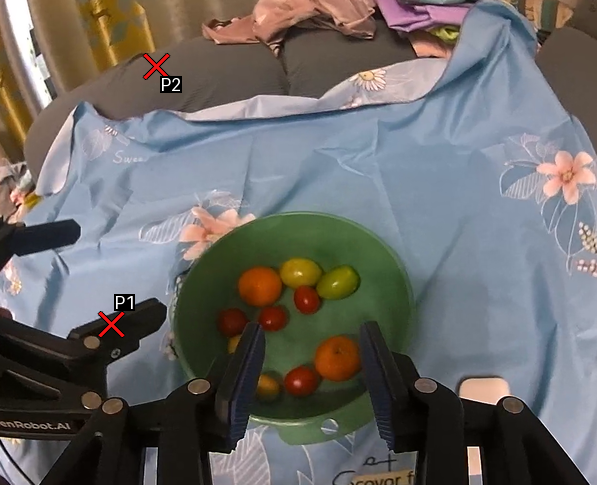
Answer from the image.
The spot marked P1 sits 0.10 meters from the camera.
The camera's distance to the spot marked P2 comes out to 0.54 meters.
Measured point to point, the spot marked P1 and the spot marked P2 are 0.66 meters apart.
